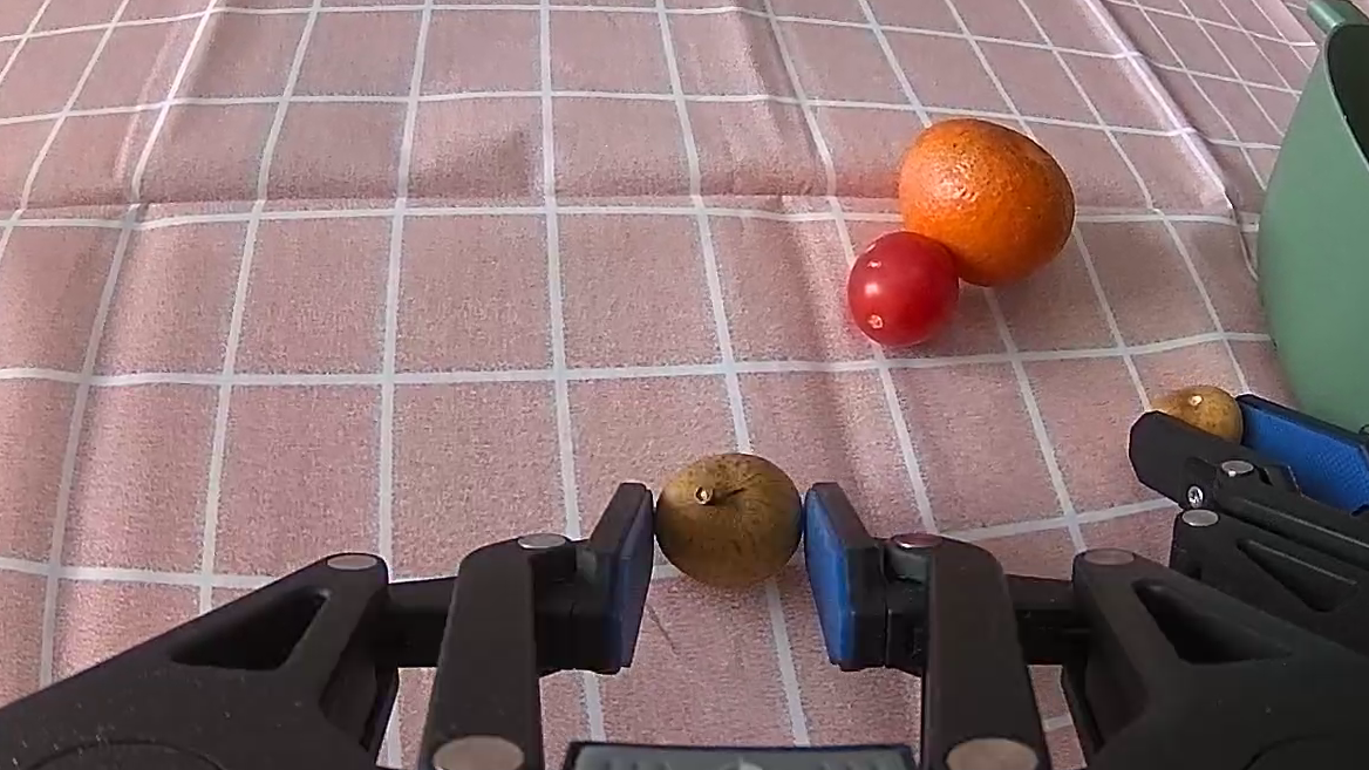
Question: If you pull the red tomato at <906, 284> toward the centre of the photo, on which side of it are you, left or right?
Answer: Left.

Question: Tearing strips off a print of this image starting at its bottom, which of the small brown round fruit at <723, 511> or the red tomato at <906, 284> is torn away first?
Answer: The small brown round fruit.

